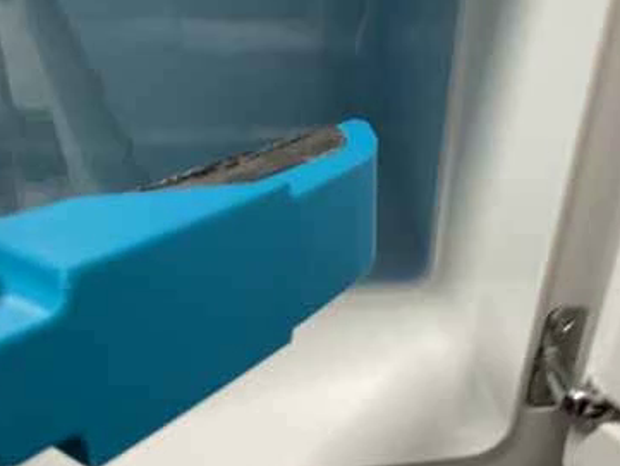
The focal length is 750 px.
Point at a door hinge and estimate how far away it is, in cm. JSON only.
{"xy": [557, 387], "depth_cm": 19.8}
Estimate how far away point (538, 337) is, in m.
0.197
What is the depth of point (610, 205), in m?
0.175
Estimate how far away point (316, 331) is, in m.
0.259
